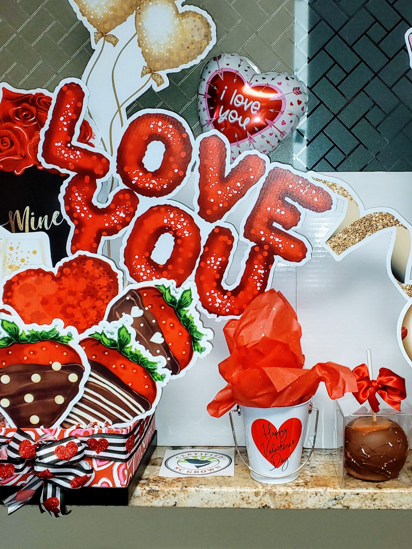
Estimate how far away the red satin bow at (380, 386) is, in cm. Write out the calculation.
Endpoints: (351, 392), (405, 392)
Actual size ~ 7.8 cm
Size in the image = 405 - 351 = 54 px
Focal length ~ 660 px
Depth = focal length * actual size / size in the image = 660 * 7.8 / 54 = 95.3 cm
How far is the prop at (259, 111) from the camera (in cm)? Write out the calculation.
Endpoints: (197, 100), (307, 100)
Actual size ~ 16.7 cm
Size in the image = 307 - 197 = 110 px
Depth = focal length * actual size / size in the image = 660 * 16.7 / 110 = 100.2 cm
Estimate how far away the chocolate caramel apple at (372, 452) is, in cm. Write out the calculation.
Endpoints: (375, 416), (375, 481)
Actual size ~ 9.6 cm
Size in the image = 481 - 416 = 65 px
Depth = focal length * actual size / size in the image = 660 * 9.6 / 65 = 97.5 cm
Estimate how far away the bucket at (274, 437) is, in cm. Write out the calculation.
Endpoints: (278, 407), (278, 483)
Actual size ~ 11.1 cm
Size in the image = 483 - 407 = 76 px
Depth = focal length * actual size / size in the image = 660 * 11.1 / 76 = 96.4 cm
